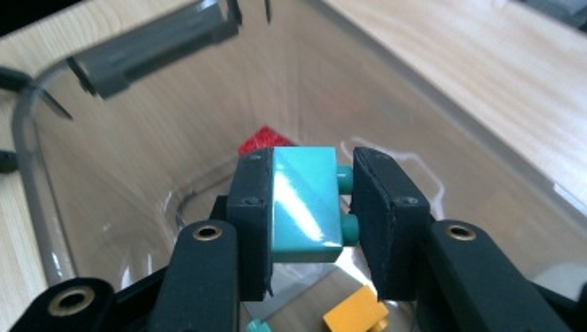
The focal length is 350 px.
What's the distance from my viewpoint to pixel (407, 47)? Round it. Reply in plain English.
The range from the camera to pixel (407, 47) is 35 cm.
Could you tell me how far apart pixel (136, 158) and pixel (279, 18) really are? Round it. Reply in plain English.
distance from pixel (136, 158) to pixel (279, 18) is roughly 13 cm
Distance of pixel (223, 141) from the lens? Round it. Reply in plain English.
In this image, the depth of pixel (223, 141) is roughly 28 cm.
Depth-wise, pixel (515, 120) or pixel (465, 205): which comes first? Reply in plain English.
Checking pixel (515, 120) against pixel (465, 205), the one with less depth is pixel (465, 205).
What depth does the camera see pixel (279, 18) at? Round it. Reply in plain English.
Measured from the camera, pixel (279, 18) is 21 cm away.
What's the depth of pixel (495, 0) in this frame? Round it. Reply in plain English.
The distance between the camera and pixel (495, 0) comes out to 38 cm.
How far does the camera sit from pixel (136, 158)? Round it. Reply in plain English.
The distance between the camera and pixel (136, 158) comes out to 23 cm.
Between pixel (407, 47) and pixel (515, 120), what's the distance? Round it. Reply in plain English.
Pixel (407, 47) and pixel (515, 120) are 12 cm apart.
